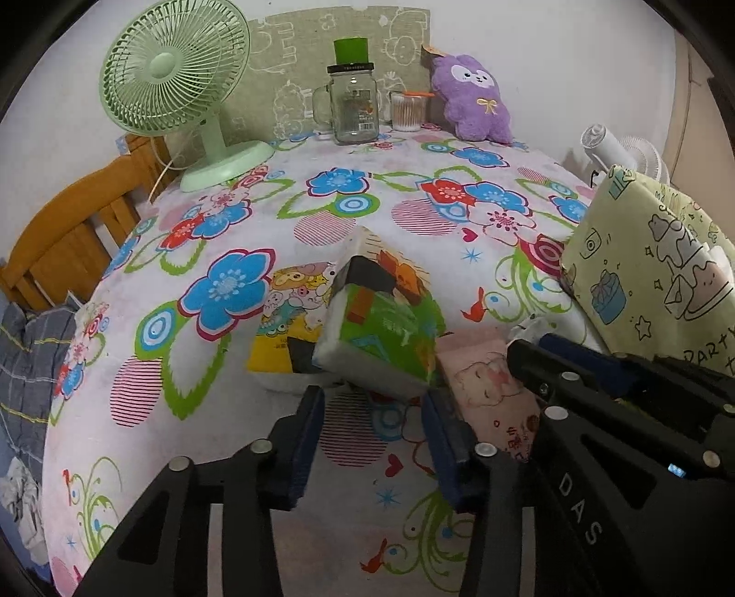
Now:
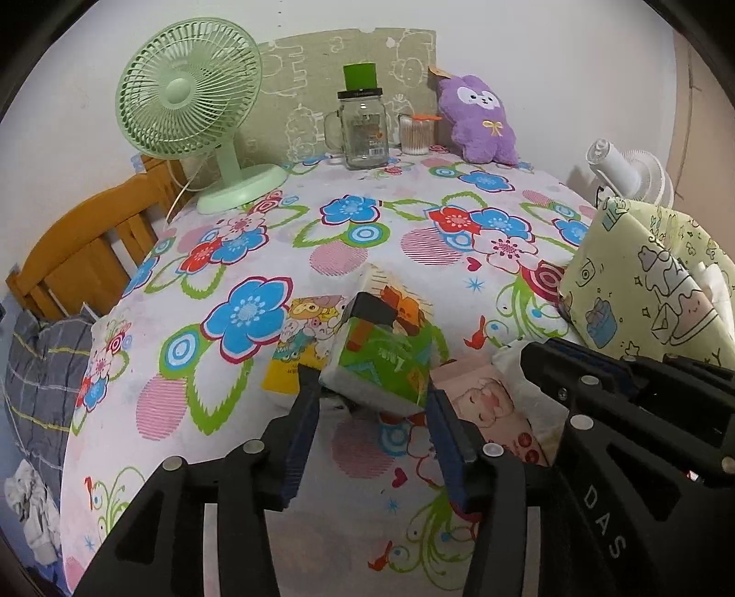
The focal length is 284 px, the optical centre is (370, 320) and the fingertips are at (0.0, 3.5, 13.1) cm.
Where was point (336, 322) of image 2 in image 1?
[325, 290]
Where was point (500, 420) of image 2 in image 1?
[507, 399]
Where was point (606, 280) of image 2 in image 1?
[613, 251]
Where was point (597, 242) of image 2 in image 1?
[603, 212]
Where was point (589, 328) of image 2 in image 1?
[594, 303]
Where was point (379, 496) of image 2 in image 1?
[372, 487]
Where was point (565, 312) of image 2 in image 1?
[567, 286]
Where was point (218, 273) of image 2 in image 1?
[198, 248]
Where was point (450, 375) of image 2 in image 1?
[453, 346]
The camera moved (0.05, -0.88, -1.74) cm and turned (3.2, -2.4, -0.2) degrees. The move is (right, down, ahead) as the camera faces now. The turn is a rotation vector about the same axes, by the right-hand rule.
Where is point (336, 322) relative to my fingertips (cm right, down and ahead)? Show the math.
Same point in image 1: (325, 290)
Lens distortion: small
Corrected for the turn = (325, 290) rotated by (-3.2, 2.4, 0.2) degrees = (337, 306)
Shift in y = 306 - 322 = -16 px
Pixels from centre = 306 - 320 = -14 px
Depth = (focal length * move down - pixels from centre * move ahead) / shift = (284 * (-0.88) - (-14) * (-1.74)) / (-16) = (-249.92 - 24.36) / (-16) = -274.28 / (-16) = 17.1 cm
Right of the camera = (x - centre x) * depth / focal length = (336 - 370) * 17.1 / 284 = -2.0 cm
Down from the camera = (y - centre y) * depth / focal length = (322 - 320) * 17.1 / 284 = 0.1 cm
Offset = (right, down, depth) - fingertips = (-2.0, 0.1, 17.1) - (0.0, 3.5, 13.1) = (-2.0, -3.4, 4.0) cm
Between the fingers? no
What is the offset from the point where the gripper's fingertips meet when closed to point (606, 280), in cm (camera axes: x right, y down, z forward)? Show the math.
Same point in image 1: (613, 251)
Lens distortion: too large to triangulate
Depth by eye ≈ 12.8 cm
Right of the camera ≈ 14.5 cm
Down from the camera ≈ -2.5 cm
Offset = (right, down, depth) - fingertips = (14.5, -2.5, 12.8) - (0.0, 3.5, 13.1) = (14.5, -6.0, -0.3) cm
Between the fingers? no
